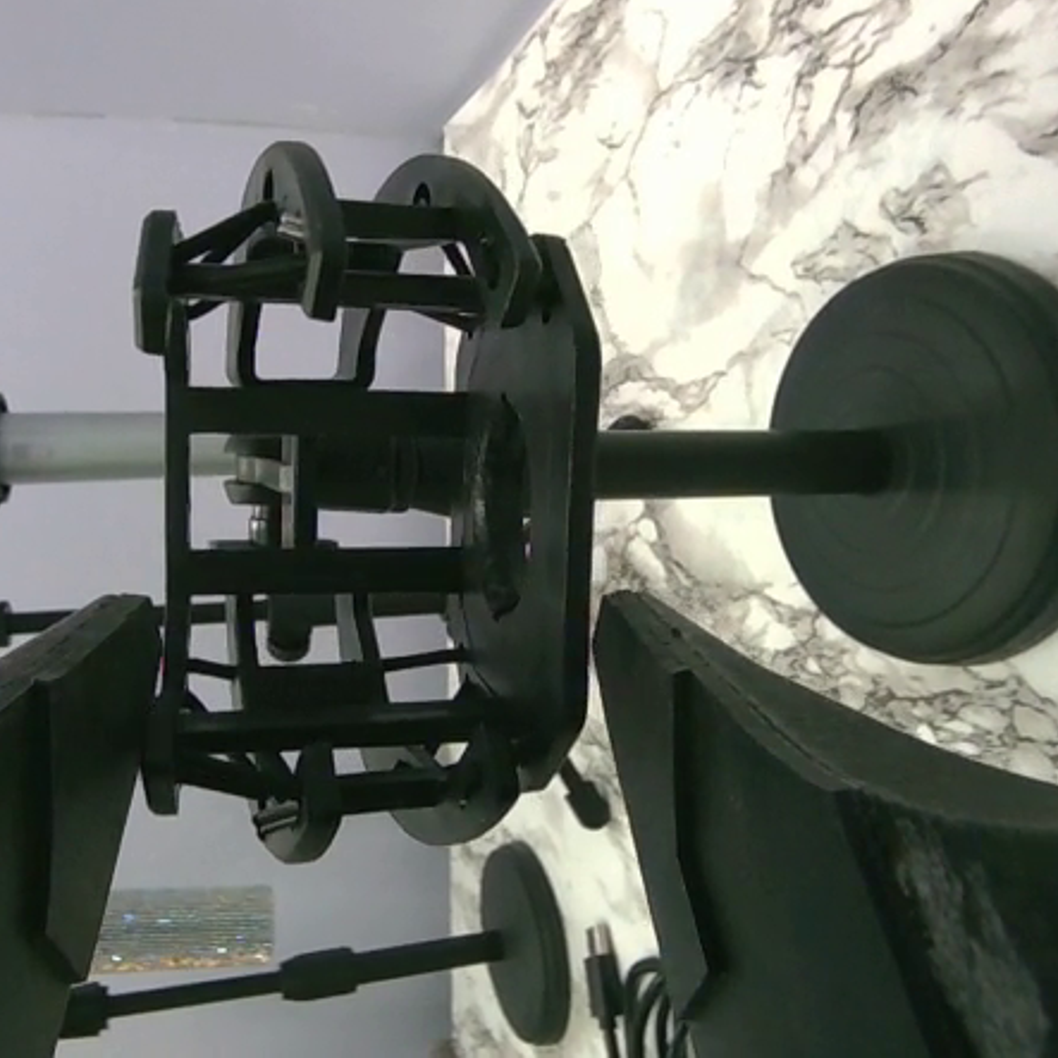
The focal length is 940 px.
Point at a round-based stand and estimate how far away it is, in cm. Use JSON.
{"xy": [951, 354], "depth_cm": 22.9}
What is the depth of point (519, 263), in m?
0.106
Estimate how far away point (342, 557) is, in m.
0.158
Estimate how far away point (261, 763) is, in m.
0.128
